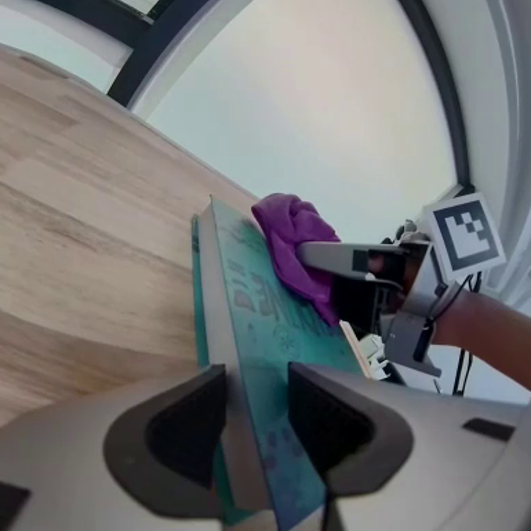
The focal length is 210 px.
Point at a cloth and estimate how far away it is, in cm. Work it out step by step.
Pixel: (287, 239)
Endpoints: (283, 194), (333, 326)
Size in pixels = √((333 - 283)² + (326 - 194)²) = 141 px
Actual size ≈ 15.2 cm
Depth = focal length · actual size / size in pixels = 210 · 15.2 / 141 = 22.6 cm
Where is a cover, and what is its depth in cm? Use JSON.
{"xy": [248, 313], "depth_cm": 13.6}
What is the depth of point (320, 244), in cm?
19.2
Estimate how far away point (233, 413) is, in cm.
10.2
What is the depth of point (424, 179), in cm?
95.9
